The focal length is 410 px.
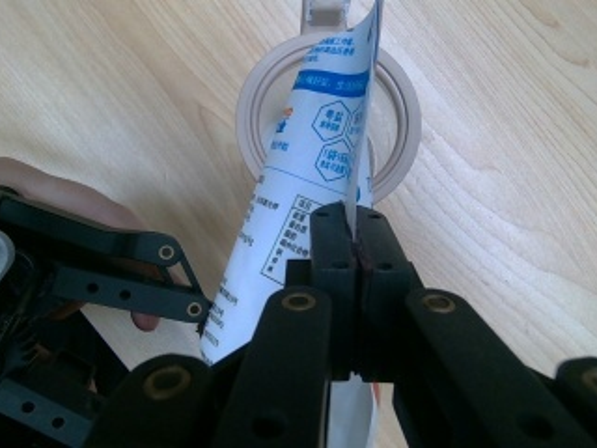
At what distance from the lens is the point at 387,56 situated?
0.173m

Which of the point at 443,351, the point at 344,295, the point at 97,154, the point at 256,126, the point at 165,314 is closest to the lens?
the point at 443,351

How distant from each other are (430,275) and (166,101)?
0.671ft

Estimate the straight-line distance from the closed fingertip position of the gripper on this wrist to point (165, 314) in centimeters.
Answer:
8.0

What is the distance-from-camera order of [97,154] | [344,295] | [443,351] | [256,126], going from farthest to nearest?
[97,154] > [256,126] > [344,295] > [443,351]

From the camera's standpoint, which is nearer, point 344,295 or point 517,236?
point 344,295

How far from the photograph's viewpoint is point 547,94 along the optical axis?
0.877 feet

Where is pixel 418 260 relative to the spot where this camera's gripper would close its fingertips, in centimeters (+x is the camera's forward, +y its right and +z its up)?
(15.2, 6.7, -1.7)

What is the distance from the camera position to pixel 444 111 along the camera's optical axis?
0.266 m

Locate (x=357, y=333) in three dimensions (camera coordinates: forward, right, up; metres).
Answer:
(0.084, 0.012, -0.023)

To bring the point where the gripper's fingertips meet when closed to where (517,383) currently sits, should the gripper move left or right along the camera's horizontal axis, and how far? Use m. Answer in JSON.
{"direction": "right", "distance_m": 0.017}

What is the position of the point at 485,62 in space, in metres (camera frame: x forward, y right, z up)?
(0.267, 0.126, 0.108)

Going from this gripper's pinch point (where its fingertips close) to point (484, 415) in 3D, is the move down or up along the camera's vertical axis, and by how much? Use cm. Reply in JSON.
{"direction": "down", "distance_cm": 1.7}

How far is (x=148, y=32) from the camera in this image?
0.263 metres

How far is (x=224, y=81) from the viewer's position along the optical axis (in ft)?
0.865

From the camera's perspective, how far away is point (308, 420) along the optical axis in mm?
49

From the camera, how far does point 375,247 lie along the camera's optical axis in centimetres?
8.8

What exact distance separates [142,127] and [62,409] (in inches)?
7.38

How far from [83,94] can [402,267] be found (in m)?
0.258

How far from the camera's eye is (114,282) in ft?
0.479

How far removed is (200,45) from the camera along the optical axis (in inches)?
10.38

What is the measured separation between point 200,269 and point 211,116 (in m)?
0.099

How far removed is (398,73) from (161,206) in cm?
16.6

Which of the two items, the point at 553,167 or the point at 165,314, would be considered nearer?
the point at 165,314

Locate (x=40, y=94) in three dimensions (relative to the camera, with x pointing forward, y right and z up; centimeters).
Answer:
(26.2, -16.4, 8.3)

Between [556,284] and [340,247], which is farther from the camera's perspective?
[556,284]

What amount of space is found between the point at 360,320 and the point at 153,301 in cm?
9.6
